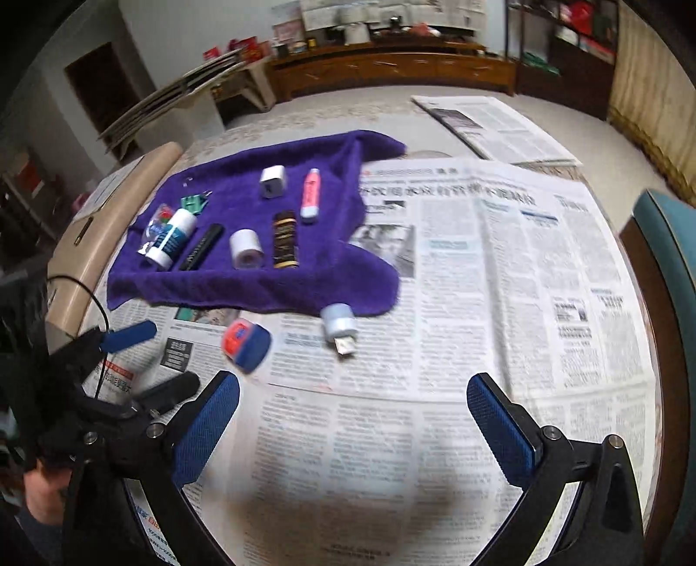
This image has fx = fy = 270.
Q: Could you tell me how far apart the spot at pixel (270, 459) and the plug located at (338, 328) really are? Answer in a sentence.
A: That's roughly 109 mm.
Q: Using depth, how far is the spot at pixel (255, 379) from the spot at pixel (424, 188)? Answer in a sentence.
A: It's about 245 mm.
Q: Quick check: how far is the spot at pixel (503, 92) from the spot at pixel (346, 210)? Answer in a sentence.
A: They're about 2154 mm apart.
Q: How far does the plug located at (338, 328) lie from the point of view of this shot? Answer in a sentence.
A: The plug located at (338, 328) sits about 180 mm away.
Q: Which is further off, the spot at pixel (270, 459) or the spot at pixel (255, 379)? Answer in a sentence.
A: The spot at pixel (255, 379) is the farther one.
